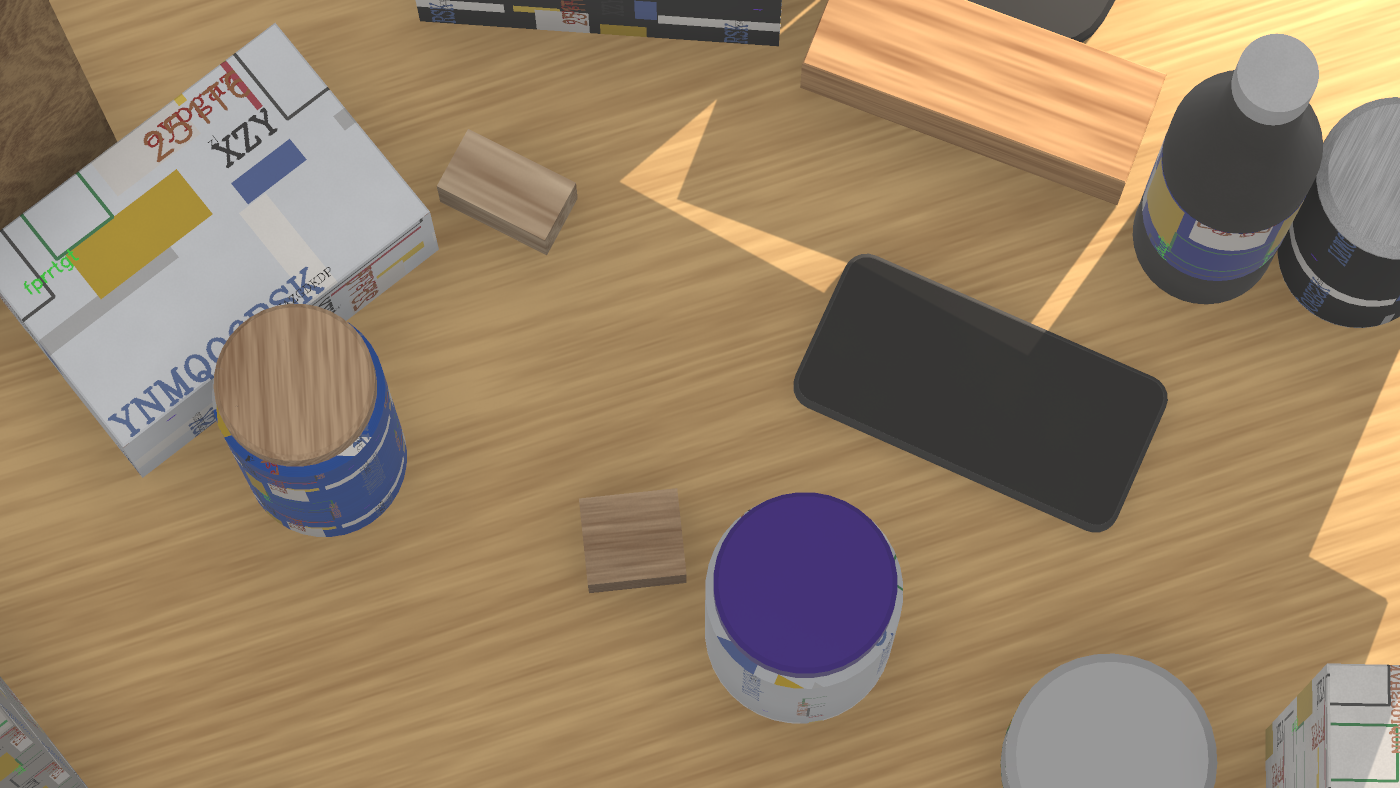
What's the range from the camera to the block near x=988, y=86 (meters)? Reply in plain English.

1.74 metres.

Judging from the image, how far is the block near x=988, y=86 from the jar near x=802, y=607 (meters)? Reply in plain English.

0.26 metres

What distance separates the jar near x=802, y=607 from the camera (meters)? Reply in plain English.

Around 1.61 metres.

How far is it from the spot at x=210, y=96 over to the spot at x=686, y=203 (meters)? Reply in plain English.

Around 0.21 metres.

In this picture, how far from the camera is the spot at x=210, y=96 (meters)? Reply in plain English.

The camera is 1.71 metres from the spot at x=210, y=96.

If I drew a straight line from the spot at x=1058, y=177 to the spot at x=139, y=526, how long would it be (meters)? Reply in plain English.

I get 0.41 metres.

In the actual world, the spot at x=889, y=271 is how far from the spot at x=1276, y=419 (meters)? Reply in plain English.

Around 0.17 metres, point to point.

